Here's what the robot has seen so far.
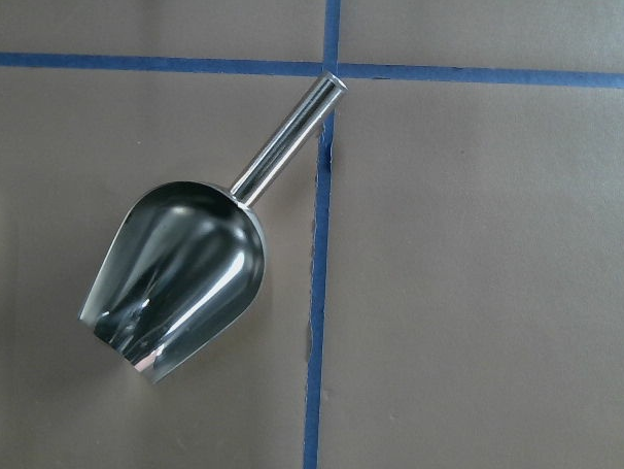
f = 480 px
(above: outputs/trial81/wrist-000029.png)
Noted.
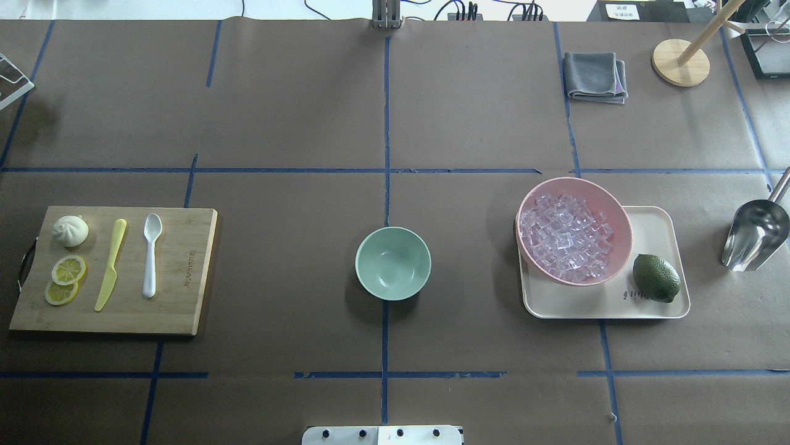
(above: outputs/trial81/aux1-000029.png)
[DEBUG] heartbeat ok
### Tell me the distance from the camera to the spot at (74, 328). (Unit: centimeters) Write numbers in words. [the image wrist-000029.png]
thirty-four centimetres

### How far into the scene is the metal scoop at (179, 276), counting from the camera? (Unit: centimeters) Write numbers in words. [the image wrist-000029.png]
thirty-one centimetres

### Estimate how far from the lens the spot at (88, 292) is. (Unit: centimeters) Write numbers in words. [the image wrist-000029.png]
thirty-four centimetres

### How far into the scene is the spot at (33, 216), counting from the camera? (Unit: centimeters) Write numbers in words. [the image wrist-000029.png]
thirty-four centimetres

